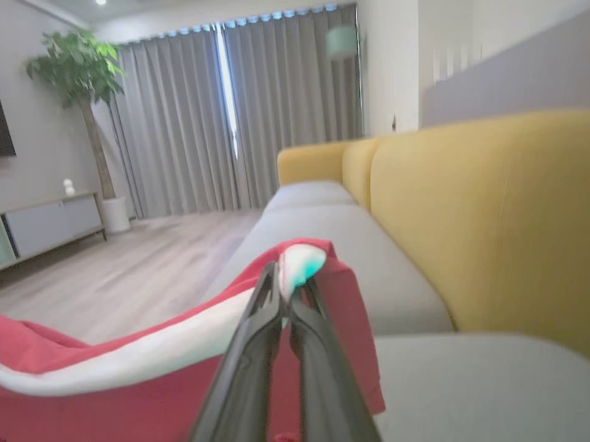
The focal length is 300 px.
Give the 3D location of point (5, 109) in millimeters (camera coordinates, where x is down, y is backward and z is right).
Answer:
(-909, -2350, -2336)

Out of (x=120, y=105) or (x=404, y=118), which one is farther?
(x=120, y=105)

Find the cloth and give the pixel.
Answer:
(104, 380)

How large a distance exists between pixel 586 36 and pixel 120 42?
13.612ft

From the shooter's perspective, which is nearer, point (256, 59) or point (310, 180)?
point (310, 180)

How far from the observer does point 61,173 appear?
2.81 meters

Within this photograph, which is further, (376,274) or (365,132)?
(365,132)

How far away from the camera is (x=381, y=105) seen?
100.34 inches

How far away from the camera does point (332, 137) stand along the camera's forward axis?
11.812 ft

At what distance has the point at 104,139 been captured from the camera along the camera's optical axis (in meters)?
3.46

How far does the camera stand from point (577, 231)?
481 mm

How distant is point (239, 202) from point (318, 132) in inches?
49.83

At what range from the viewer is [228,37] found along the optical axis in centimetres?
344.0

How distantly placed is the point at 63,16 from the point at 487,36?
380.1 centimetres

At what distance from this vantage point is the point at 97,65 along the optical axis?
283.2cm

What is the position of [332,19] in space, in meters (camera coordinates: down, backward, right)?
(-2.134, -3.366, 0.397)

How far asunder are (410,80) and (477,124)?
1295 millimetres

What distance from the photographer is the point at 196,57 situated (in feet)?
11.46
